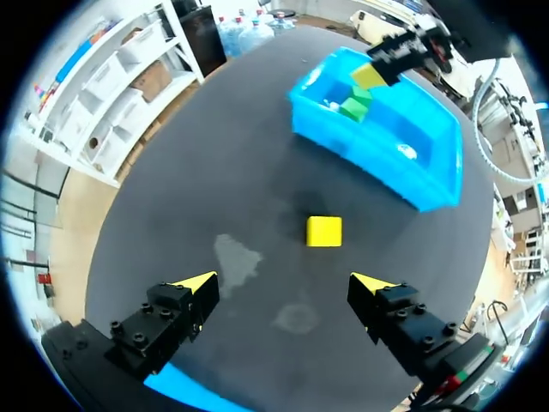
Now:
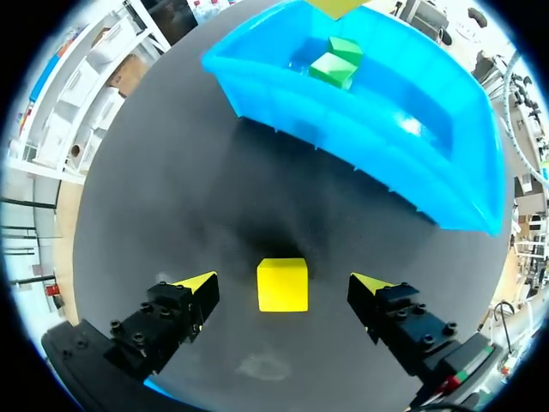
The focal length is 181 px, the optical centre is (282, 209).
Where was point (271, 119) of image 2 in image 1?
[316, 137]
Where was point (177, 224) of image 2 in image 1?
[244, 197]
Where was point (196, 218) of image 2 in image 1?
[261, 193]
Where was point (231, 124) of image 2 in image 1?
[287, 137]
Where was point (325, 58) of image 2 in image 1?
[349, 102]
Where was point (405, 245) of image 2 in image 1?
[396, 221]
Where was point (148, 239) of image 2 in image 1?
[214, 207]
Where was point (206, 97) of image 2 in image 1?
[266, 114]
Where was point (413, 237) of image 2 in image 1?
[401, 217]
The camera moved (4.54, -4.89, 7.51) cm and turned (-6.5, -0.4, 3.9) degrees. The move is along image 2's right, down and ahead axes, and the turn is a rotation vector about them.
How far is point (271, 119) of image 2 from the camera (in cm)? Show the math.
Same point in image 1: (316, 137)
Lens distortion: too large to triangulate
Estimated depth ≈ 12.2 cm
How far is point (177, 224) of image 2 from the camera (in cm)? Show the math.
Same point in image 1: (244, 197)
Lens distortion: too large to triangulate
Estimated depth ≈ 13.7 cm
